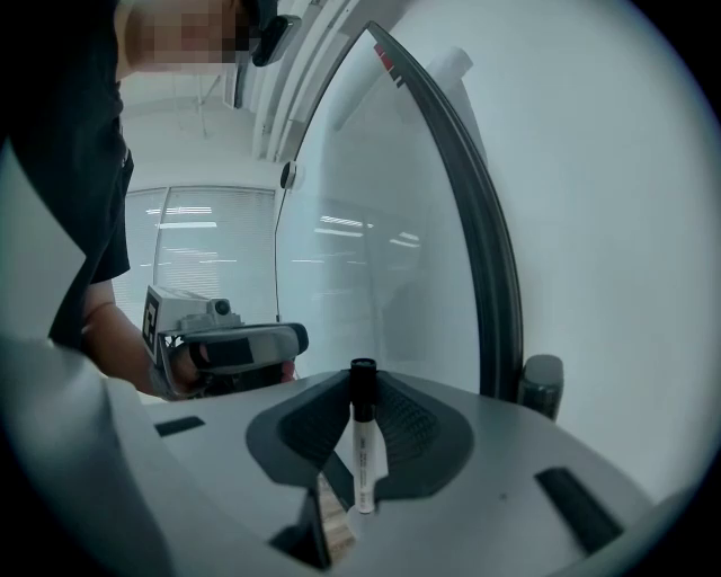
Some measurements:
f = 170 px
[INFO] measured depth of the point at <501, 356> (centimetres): 6.5
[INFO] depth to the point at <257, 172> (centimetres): 136.5
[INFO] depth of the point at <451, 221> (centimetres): 8.8
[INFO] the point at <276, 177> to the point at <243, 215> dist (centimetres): 54.0
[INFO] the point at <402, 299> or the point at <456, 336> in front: point at <456, 336>
